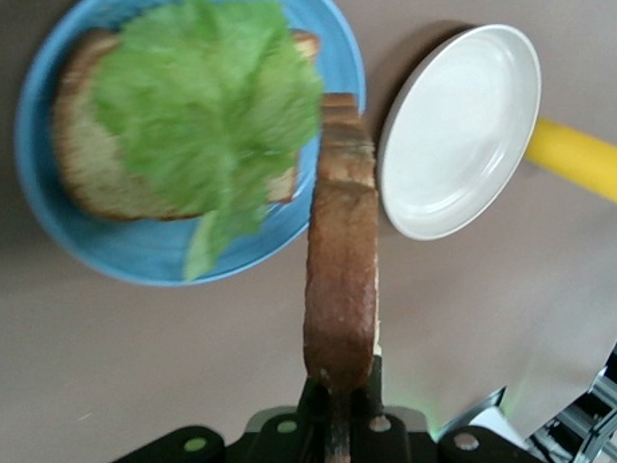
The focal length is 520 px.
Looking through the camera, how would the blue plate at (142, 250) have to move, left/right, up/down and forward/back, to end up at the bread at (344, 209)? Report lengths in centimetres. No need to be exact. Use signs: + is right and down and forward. [13, -3, -18]
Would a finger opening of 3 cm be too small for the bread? no
